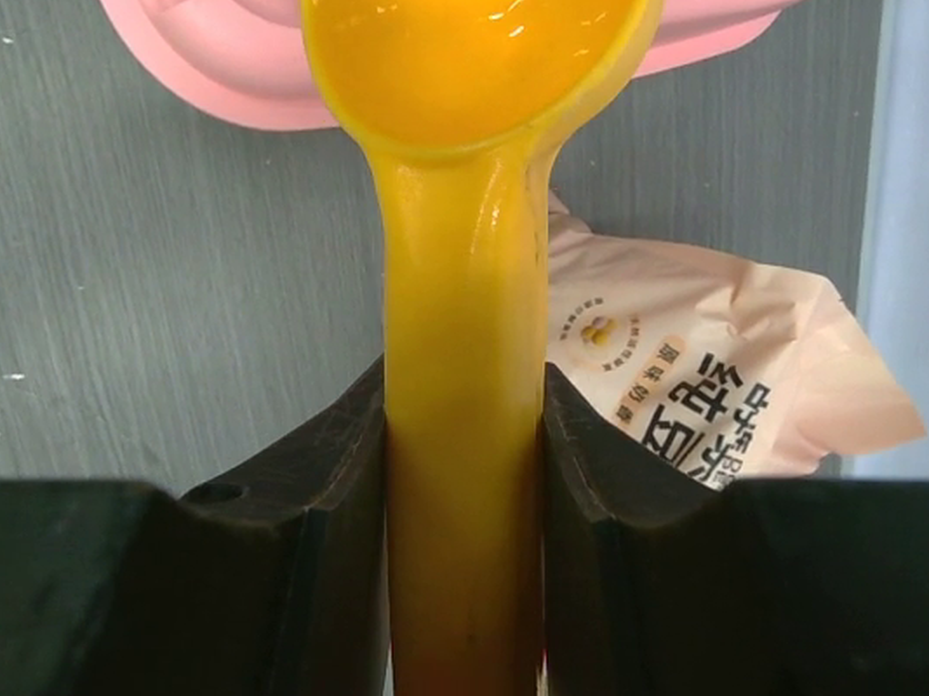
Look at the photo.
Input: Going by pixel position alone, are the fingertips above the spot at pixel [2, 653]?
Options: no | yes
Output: yes
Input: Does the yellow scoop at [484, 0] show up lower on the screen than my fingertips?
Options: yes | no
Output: no
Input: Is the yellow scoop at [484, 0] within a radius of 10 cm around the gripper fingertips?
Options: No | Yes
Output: Yes
